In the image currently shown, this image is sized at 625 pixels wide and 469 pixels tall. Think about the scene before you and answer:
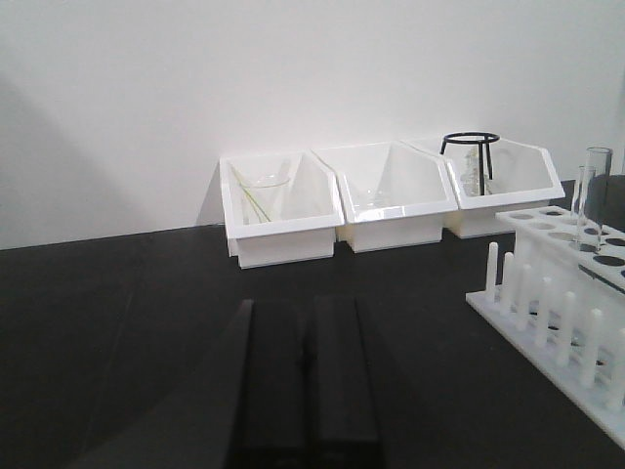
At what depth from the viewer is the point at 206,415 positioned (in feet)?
0.239

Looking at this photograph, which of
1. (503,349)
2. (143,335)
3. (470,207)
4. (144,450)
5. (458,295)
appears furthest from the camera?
(470,207)

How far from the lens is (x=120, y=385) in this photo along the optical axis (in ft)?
1.423

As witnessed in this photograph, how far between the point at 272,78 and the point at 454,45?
0.317 m

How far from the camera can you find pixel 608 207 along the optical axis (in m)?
0.781

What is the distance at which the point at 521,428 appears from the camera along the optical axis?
13.86 inches

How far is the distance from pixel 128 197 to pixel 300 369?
2.537ft

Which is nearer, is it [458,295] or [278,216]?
[458,295]

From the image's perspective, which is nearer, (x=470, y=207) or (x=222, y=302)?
(x=222, y=302)

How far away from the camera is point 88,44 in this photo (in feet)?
2.390

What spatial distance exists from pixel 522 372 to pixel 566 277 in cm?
9.0

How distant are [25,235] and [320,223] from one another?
1.651 feet

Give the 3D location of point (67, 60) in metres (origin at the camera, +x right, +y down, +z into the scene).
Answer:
(-0.349, -0.231, 0.730)

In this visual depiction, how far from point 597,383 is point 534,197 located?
0.347 meters

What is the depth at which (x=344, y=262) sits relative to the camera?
0.649 m

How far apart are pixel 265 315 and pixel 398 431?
0.044 metres

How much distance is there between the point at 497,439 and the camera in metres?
0.345

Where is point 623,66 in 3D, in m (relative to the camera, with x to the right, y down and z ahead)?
(0.596, -0.272, 0.896)

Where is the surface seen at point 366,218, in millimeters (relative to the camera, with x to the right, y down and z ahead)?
(87, 6, 640)

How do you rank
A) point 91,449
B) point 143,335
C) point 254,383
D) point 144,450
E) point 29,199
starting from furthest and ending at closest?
point 29,199
point 143,335
point 91,449
point 254,383
point 144,450

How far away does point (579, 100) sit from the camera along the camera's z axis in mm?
901

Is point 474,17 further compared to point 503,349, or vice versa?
point 474,17

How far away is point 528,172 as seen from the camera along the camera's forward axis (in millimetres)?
730
